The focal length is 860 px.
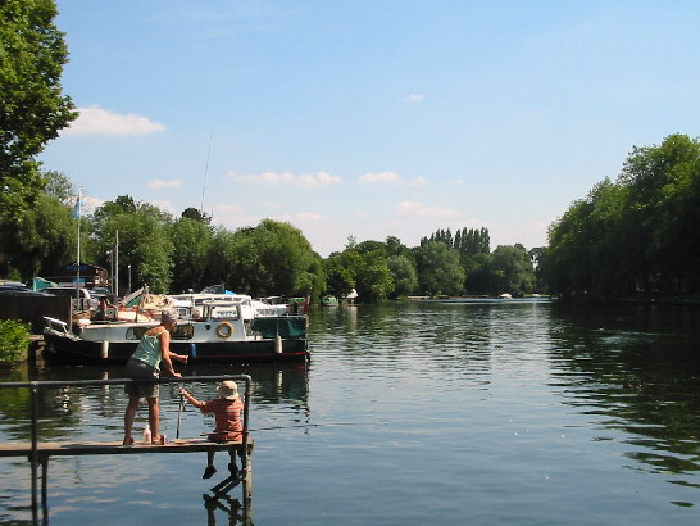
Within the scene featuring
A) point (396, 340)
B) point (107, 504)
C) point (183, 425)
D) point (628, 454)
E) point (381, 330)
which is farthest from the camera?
point (381, 330)

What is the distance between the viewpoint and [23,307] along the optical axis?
1474 inches

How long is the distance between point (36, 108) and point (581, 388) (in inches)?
812

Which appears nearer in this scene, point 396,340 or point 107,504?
point 107,504

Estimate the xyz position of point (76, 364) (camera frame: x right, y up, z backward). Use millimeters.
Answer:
(-11106, -4137, -34513)

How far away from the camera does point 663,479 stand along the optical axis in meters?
14.7

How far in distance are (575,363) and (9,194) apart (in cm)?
2280

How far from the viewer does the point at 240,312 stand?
3701 centimetres

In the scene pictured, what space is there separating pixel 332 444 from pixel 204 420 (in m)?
4.32

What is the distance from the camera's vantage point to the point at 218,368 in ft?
113

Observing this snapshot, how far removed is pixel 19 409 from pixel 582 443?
46.2 feet

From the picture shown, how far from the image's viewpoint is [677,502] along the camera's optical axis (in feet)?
43.2

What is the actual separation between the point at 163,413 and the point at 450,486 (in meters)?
9.79

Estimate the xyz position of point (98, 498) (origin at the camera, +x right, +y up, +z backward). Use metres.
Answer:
(-3.88, -3.63, -13.08)

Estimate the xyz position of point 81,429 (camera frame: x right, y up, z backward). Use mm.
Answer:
(-6134, -3792, -19407)

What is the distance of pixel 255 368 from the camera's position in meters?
35.2

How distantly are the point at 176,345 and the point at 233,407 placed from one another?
75.7ft

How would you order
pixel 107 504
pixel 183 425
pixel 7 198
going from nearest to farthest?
pixel 107 504 → pixel 183 425 → pixel 7 198

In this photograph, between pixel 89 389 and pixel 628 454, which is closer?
pixel 628 454

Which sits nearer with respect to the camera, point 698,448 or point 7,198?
point 698,448

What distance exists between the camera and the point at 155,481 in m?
14.2

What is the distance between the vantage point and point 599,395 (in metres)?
25.4

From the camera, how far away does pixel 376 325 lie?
7174 centimetres
